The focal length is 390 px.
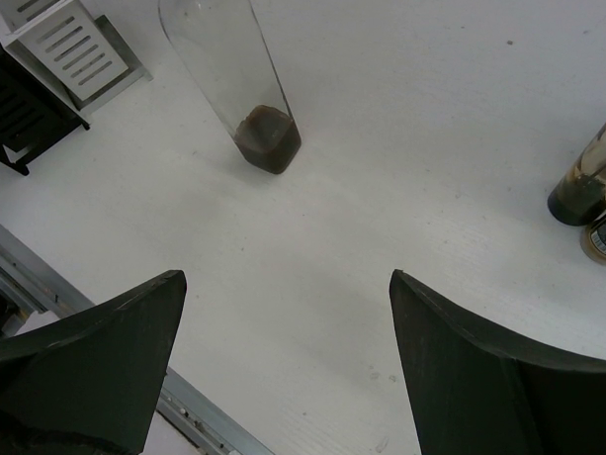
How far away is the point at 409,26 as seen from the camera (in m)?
0.466

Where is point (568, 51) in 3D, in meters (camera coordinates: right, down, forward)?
(0.279, -0.184, 0.406)

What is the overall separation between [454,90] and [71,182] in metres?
0.473

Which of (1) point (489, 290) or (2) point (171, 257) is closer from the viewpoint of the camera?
(1) point (489, 290)

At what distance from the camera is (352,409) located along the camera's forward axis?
0.320m

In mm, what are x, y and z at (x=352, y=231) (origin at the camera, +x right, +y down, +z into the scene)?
(49, 4, 382)

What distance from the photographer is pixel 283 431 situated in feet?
1.069

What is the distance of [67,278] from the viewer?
437 mm

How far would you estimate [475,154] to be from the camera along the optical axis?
38.4cm

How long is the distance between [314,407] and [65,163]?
440 millimetres

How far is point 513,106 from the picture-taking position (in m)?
0.395

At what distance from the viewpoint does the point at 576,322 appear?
1.012 ft

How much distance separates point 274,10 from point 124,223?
1.132ft

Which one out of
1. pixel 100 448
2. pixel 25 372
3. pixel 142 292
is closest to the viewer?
pixel 25 372

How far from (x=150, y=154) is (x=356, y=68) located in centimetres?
27.0

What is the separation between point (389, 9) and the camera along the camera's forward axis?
0.484 metres

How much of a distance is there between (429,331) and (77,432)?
0.286ft

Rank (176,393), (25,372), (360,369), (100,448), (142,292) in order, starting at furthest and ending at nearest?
1. (176,393)
2. (360,369)
3. (142,292)
4. (100,448)
5. (25,372)

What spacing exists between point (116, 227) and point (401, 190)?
325 millimetres

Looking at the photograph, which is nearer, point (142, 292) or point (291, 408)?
point (142, 292)

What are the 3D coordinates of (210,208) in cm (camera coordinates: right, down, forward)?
(-10.3, -2.1, 43.0)

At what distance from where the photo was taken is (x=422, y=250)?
1.179ft

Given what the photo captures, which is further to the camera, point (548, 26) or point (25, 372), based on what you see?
point (548, 26)
